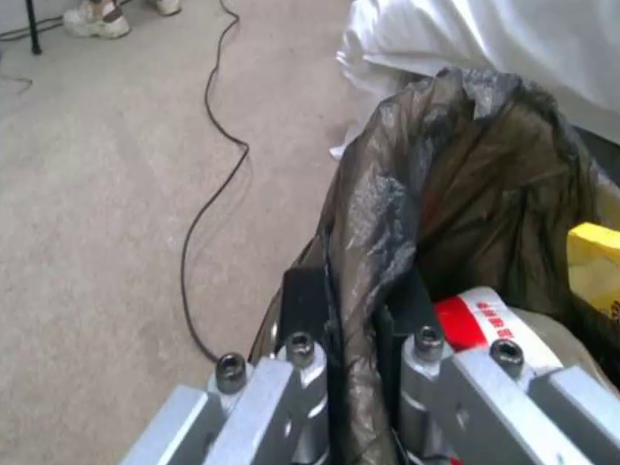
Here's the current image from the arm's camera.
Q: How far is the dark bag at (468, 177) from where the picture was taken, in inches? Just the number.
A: 7.4
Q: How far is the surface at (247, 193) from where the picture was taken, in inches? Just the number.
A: 34.0
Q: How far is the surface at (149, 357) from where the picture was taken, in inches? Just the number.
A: 24.6
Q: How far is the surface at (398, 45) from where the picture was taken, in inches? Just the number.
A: 27.0
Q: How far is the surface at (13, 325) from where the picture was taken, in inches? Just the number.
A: 26.6
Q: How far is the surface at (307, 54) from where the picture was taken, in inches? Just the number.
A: 50.6
